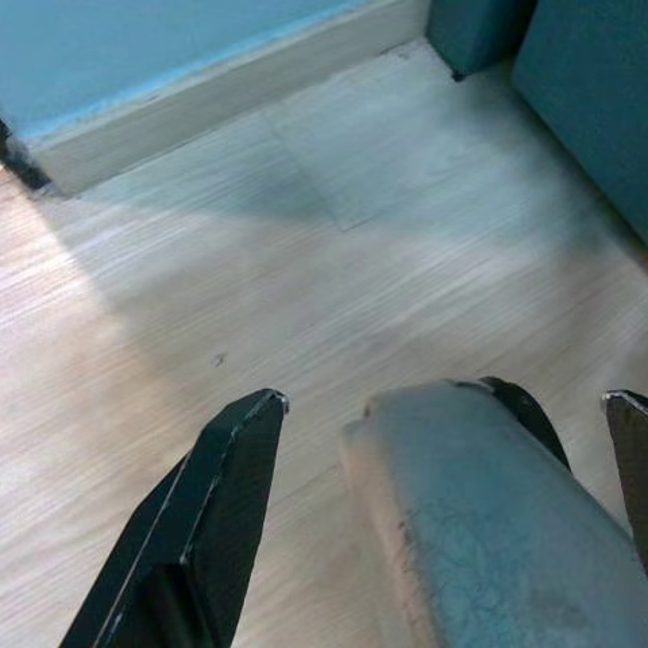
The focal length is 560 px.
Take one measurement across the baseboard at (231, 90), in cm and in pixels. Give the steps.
Actual span ≈ 5.3 cm
Edges: (221, 65), (241, 114)
Span in pixels = √((241 − 221)² + (114 − 65)²) = 53 px
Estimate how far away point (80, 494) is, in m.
0.41
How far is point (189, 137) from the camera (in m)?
0.55
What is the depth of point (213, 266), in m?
0.50
